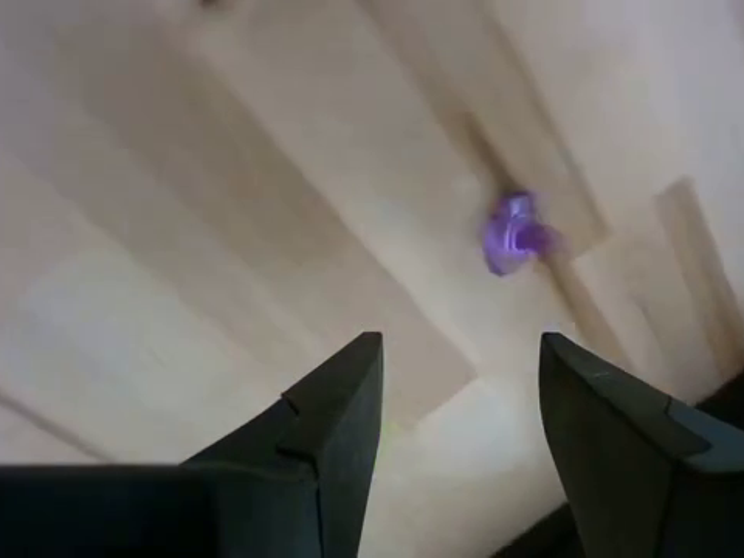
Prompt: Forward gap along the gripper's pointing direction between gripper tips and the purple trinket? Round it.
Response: 0.04 meters.

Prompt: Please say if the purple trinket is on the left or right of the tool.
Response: Right.

